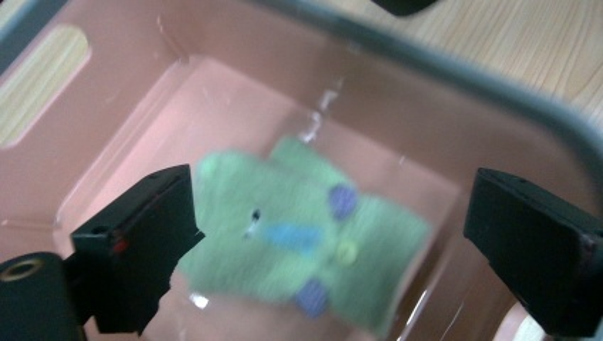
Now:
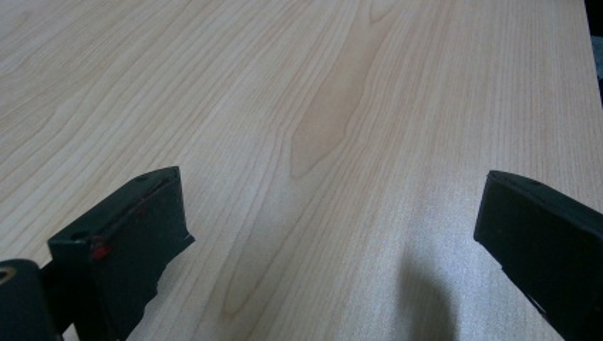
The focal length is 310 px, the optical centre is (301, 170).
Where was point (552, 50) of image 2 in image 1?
out of view
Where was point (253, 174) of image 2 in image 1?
[576, 18]
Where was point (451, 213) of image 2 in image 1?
out of view
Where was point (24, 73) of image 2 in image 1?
out of view
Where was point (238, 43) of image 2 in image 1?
out of view
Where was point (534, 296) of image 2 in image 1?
on the gripper
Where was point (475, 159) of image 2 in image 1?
out of view
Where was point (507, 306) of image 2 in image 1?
out of view
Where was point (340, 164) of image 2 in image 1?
out of view
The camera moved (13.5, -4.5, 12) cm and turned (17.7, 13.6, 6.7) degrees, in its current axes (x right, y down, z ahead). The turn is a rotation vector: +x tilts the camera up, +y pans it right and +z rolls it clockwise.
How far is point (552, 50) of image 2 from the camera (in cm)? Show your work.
Match in image 1: out of view, so can't triangulate
Depth ≈ 18.1 cm
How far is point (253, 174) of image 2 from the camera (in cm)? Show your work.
Match in image 1: (576, 18)
Lens distortion: small
Corrected for the turn = (576, 18) rotated by (-17.7, -13.6, -6.7) degrees = (438, 117)
Shift in x = 438 − 253 = 185 px
Pixels from centre = 438 − 301 = 137 px
Depth = (focal length × move right − pixels from centre × move ahead) ÷ shift = (310 × 13.5 − 137 × 12) ÷ 185 = (4185 − 1644) ÷ 185 = 2541 ÷ 185 = 13.7 cm
